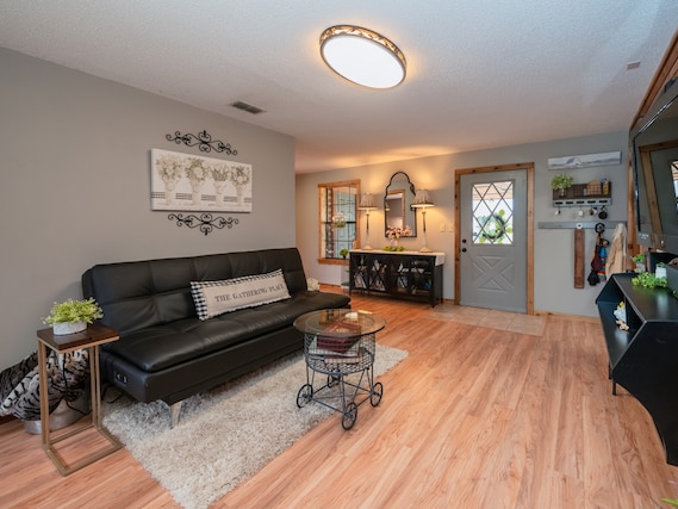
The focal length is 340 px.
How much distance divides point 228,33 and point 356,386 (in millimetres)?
2424

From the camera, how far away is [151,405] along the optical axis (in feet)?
7.44

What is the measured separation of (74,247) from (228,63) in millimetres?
1711

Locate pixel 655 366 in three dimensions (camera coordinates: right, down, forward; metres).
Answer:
(0.96, 0.34, 1.00)

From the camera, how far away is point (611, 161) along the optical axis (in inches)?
155

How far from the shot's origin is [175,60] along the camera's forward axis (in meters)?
2.29

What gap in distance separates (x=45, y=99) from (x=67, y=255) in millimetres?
1069

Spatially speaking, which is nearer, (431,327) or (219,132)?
(219,132)

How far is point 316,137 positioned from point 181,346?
2967 mm

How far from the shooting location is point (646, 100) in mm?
2868

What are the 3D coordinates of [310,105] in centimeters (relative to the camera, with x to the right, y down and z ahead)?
(-26, -137, 309)

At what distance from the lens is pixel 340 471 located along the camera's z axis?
1.66m

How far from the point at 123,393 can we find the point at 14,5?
7.86 ft

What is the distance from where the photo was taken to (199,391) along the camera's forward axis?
7.10 ft

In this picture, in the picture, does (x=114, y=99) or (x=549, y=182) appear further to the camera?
(x=549, y=182)

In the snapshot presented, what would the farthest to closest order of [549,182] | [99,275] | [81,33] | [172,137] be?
[549,182], [172,137], [99,275], [81,33]

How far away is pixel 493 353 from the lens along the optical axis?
10.4 feet

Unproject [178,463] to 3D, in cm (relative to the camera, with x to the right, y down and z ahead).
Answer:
(-82, 107, 173)

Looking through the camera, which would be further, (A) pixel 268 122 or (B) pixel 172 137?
(A) pixel 268 122

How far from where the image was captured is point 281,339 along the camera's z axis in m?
2.72

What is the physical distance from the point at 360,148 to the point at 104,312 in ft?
11.8

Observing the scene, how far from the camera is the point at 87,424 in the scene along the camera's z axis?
6.84 ft

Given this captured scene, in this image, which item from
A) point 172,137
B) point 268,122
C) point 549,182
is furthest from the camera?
point 549,182
